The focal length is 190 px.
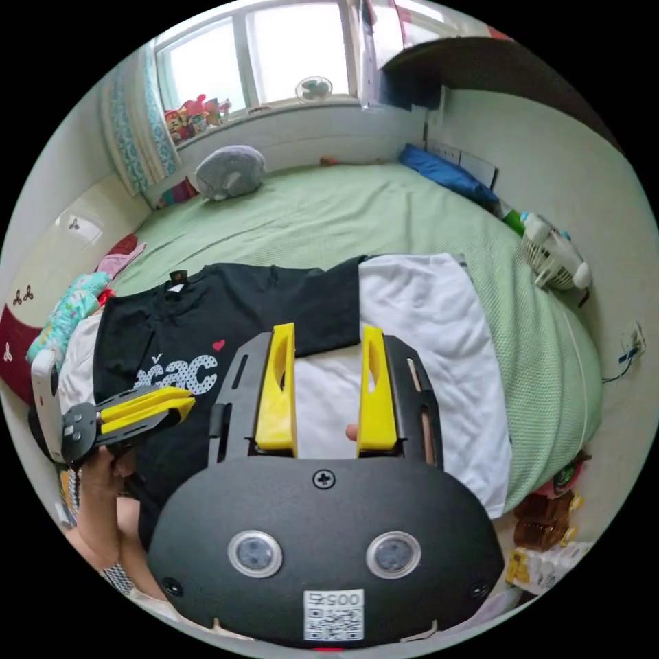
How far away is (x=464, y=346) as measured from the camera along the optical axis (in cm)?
21.9

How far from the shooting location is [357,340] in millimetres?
230

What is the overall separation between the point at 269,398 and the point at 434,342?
0.702ft

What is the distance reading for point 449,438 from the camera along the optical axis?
183mm

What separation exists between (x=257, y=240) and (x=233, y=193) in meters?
0.690

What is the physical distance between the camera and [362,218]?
536 millimetres

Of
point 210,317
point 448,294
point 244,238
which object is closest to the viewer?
point 448,294

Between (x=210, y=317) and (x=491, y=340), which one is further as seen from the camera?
(x=210, y=317)

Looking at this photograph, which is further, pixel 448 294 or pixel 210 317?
pixel 210 317

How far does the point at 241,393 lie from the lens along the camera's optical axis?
0.242 feet

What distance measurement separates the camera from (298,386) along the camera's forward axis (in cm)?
22.8

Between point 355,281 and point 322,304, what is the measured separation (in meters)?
0.057

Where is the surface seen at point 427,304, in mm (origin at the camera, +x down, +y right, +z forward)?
(-42, 133, 249)

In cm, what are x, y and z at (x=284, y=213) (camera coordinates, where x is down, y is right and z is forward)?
(-46.2, -18.2, 63.8)

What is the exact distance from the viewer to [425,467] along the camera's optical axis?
4.6 centimetres

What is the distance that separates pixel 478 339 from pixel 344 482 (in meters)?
0.262

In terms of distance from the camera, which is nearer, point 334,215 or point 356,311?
point 356,311

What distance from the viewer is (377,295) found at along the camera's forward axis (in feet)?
0.830

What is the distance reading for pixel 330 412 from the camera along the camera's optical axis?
0.204 metres

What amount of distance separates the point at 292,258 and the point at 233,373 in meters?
0.427

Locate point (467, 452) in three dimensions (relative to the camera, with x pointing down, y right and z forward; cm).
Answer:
(14.7, 17.1, 17.8)

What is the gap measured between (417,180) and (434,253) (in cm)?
71.1

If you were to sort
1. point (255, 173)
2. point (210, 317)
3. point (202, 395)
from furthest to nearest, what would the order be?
point (255, 173) > point (210, 317) > point (202, 395)
